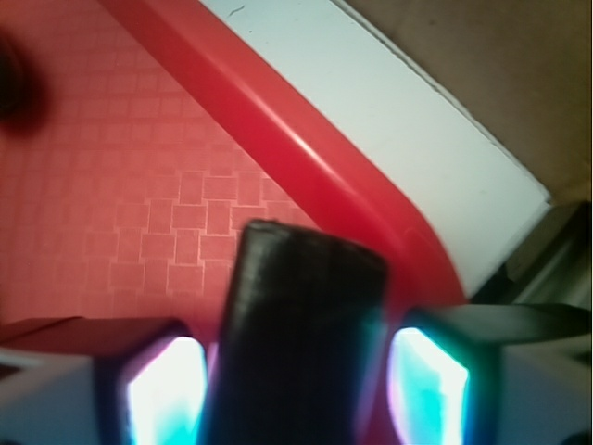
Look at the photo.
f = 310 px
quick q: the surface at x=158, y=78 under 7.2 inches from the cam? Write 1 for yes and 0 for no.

1

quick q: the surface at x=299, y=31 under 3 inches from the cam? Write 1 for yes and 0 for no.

0

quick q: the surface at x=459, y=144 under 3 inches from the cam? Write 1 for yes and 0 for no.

0

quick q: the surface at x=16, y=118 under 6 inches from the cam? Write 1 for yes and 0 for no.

1

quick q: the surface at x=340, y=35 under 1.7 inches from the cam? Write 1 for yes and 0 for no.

0

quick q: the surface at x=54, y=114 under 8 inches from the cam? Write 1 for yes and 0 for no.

1

